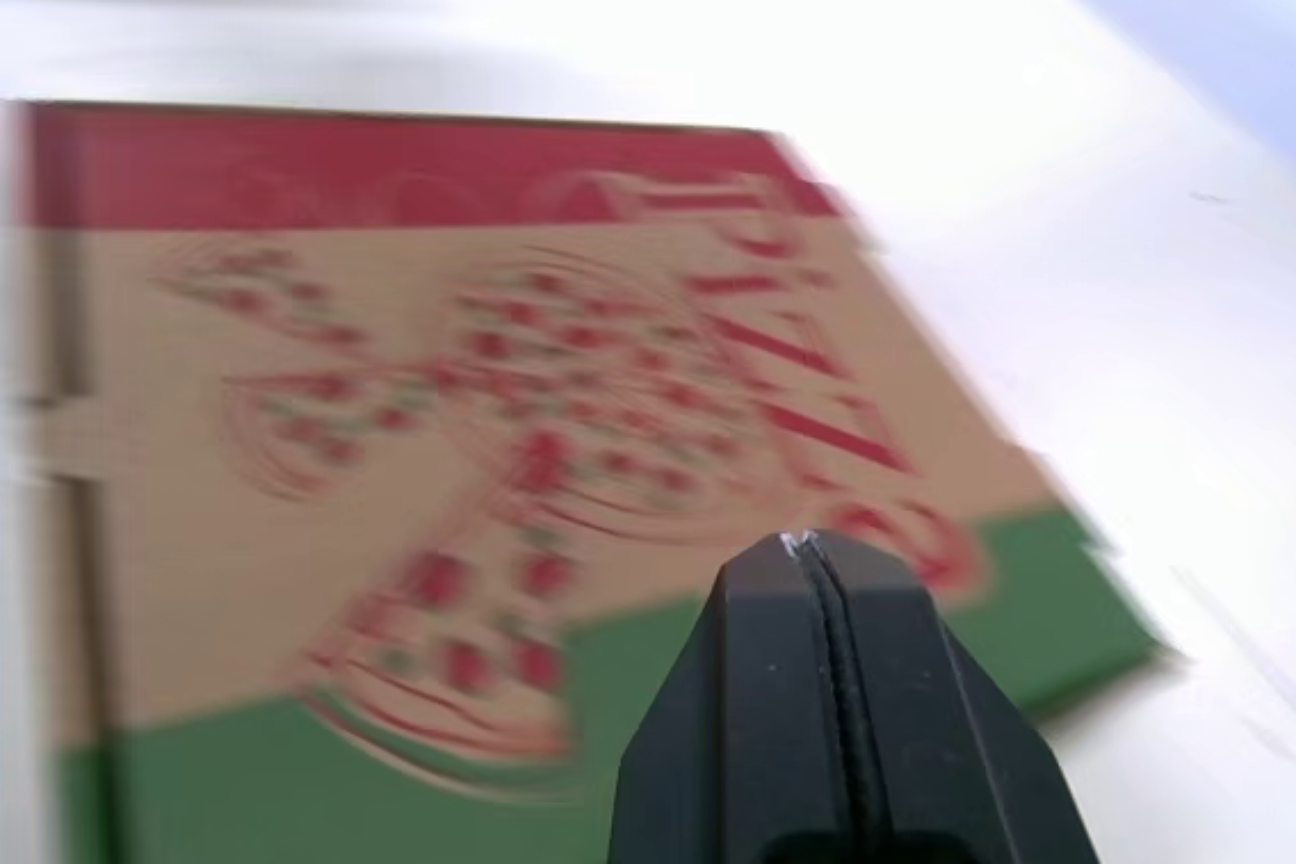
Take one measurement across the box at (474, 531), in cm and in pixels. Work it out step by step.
True span ≈ 20.1 cm
Endpoints: (48, 570), (1046, 480)
Apparent span = √((1046 − 48)² + (570 − 480)²) = 1002 px
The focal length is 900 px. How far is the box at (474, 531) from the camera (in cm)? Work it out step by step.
Depth = focal length × true span / apparent span = 900 × 20.1 / 1002 = 18.1 cm
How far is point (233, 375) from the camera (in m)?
0.158
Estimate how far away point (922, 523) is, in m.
0.193
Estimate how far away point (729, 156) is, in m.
0.269
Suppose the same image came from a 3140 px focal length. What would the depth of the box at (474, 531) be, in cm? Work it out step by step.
Depth = focal length × true span / apparent span = 3140 × 20.1 / 1002 = 63.0 cm
